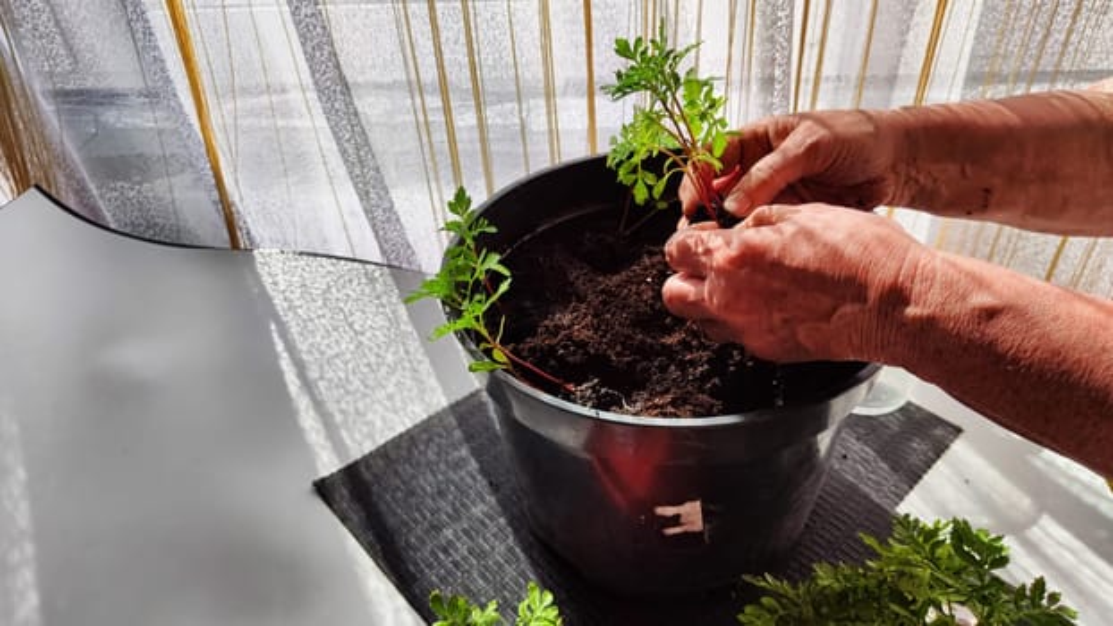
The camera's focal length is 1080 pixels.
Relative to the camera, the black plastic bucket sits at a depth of 25.8 inches.
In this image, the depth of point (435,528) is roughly 34.0 inches.
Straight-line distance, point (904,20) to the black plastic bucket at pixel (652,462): 20.8 inches.
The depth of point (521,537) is 33.5 inches.
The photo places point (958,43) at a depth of 37.5 inches.
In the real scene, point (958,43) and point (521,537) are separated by 22.5 inches, point to point.
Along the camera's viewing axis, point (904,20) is 37.9 inches out.
